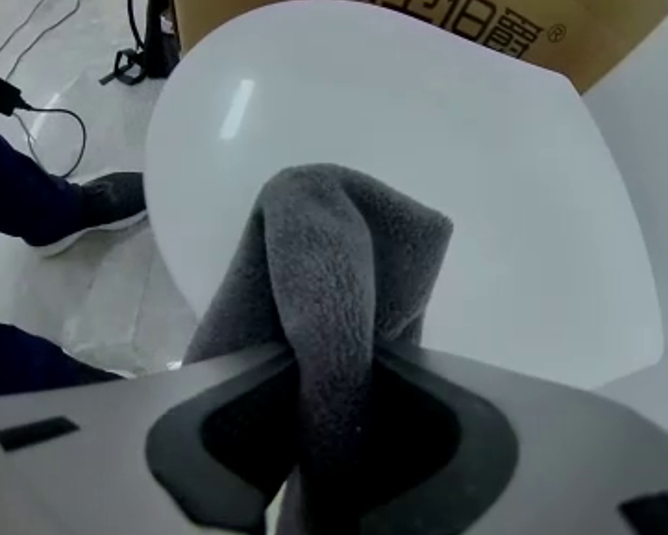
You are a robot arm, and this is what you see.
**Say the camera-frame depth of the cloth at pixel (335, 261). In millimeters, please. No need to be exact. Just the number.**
97

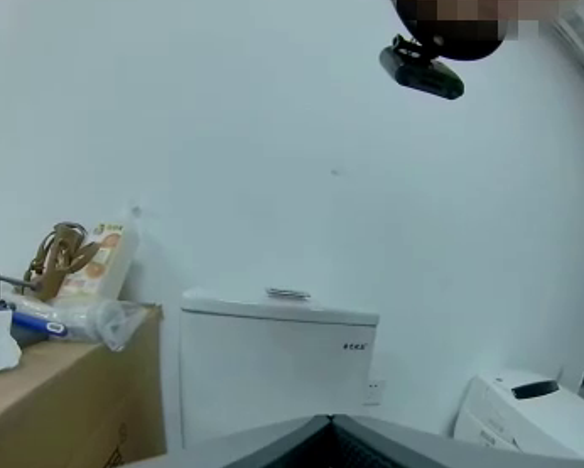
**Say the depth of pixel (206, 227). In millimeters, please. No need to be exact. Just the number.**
622

